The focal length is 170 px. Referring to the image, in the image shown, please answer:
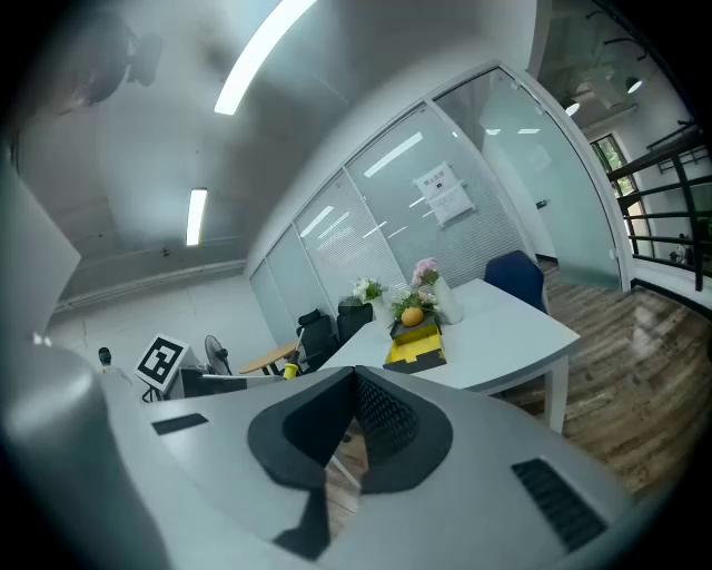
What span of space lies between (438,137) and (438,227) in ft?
2.749

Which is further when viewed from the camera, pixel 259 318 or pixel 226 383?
pixel 259 318

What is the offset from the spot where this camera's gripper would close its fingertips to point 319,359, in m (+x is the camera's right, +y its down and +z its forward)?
(-0.396, 0.795, 1.692)

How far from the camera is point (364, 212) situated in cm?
169.7

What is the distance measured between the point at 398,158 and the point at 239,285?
13.092ft

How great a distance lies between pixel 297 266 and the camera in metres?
2.501

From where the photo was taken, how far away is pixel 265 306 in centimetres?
344.4

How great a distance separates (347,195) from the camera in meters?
1.766

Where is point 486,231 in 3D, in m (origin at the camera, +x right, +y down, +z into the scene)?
(1.073, -0.437, 1.136)

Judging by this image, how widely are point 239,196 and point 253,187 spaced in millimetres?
285

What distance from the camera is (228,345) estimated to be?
112.79 inches

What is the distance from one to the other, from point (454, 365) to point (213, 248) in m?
4.139

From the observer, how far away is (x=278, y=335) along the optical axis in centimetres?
338.5

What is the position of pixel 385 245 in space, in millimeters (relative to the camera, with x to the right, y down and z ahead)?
(302, -391, 1649)

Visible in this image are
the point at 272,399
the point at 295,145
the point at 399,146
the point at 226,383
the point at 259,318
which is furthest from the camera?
the point at 259,318

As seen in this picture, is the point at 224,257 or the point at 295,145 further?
the point at 224,257

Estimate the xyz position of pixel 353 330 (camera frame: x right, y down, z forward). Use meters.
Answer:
(-0.023, 0.483, 1.740)

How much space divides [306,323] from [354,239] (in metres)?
1.338

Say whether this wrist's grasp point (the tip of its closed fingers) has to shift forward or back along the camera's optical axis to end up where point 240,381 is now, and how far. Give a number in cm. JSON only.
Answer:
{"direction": "forward", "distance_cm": 4.3}

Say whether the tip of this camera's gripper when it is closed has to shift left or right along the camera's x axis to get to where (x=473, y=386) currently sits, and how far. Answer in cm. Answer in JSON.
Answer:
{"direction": "right", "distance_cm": 27.3}

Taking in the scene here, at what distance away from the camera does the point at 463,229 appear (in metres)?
1.236

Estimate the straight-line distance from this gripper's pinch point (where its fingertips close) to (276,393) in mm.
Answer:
50

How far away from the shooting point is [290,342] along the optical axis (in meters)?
3.142

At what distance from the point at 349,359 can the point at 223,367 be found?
9.905 ft

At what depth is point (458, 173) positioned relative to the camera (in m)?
1.131

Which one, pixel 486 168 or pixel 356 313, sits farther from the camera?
pixel 356 313

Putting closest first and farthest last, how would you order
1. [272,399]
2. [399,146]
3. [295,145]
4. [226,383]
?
[272,399], [226,383], [399,146], [295,145]
